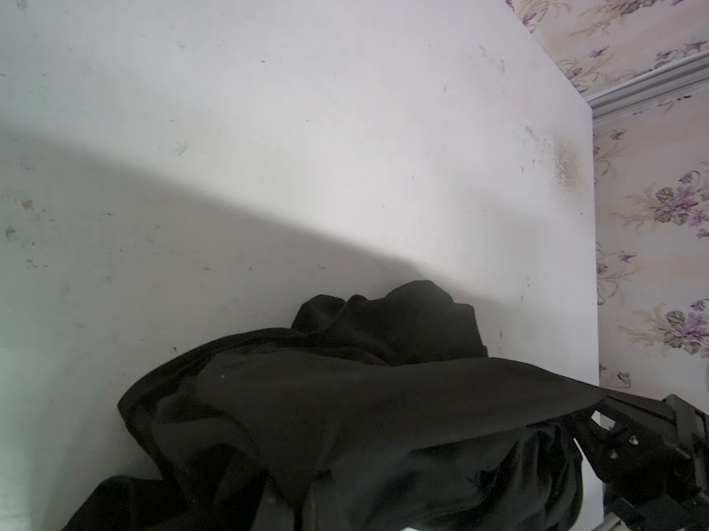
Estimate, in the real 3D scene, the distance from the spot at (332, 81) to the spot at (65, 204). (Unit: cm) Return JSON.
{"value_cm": 21.1}
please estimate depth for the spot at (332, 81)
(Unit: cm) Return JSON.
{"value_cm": 27.6}
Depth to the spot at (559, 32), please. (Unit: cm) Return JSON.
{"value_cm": 62.0}
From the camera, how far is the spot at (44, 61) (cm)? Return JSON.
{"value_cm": 14.5}
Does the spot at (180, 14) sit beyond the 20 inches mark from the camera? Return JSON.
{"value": false}
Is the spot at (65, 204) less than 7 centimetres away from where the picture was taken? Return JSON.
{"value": false}
